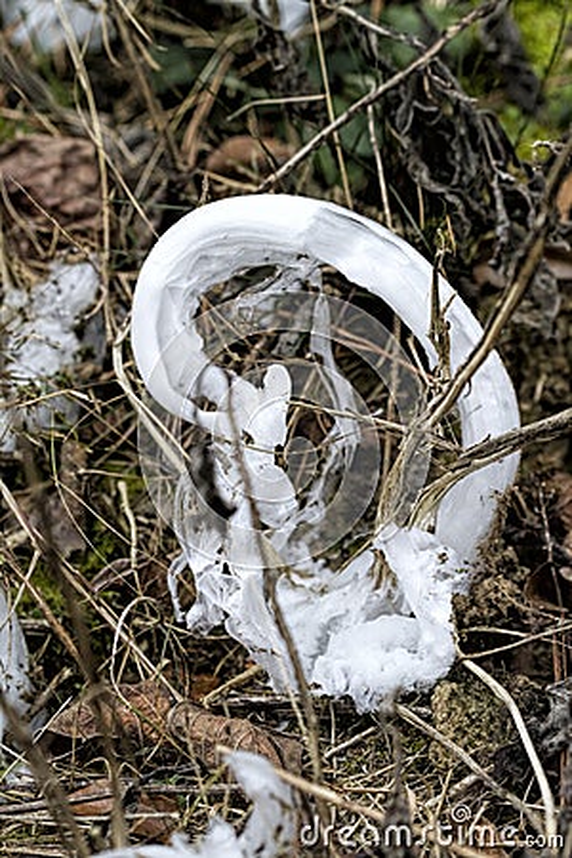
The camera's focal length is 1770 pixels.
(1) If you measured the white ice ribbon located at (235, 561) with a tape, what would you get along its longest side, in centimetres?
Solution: 12.2
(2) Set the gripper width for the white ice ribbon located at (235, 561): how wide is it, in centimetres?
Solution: 8.2
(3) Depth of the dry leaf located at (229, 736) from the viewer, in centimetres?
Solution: 40.6
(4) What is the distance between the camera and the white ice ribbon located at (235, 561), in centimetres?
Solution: 42.3
